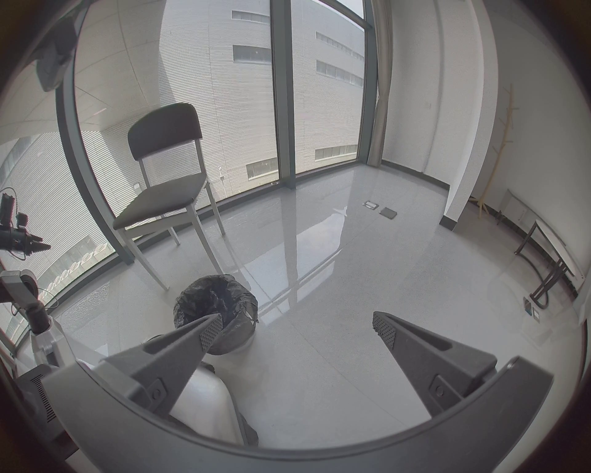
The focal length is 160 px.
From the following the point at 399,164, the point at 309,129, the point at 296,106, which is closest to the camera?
the point at 296,106

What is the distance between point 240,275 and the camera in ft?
2.548

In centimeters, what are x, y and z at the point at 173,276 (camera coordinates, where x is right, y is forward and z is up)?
(-68.6, 75.2, -22.4)

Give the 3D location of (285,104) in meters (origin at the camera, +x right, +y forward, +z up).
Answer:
(-0.073, 1.024, 1.033)

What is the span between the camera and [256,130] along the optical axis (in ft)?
3.771

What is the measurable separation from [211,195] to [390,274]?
108.0cm

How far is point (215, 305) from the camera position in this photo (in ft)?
1.468

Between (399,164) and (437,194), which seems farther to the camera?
(399,164)

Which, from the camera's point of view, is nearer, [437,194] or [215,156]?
[215,156]

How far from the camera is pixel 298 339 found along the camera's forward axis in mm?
545

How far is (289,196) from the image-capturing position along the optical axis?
4.596ft

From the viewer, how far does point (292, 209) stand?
1226 mm

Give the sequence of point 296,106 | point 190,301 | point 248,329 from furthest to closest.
point 296,106 → point 190,301 → point 248,329

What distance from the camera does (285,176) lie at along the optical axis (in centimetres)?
146.8

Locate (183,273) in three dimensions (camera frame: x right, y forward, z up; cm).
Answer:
(-62.5, 76.8, -20.8)

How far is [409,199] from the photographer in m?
1.393

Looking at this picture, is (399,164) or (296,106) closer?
(296,106)

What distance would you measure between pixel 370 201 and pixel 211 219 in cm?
136.1

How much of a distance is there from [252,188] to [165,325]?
4.061 ft

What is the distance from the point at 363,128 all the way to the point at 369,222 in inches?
69.66

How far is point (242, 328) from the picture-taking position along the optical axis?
0.369 metres

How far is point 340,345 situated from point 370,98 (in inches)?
106.47

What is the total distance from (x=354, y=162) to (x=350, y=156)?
11.0 centimetres
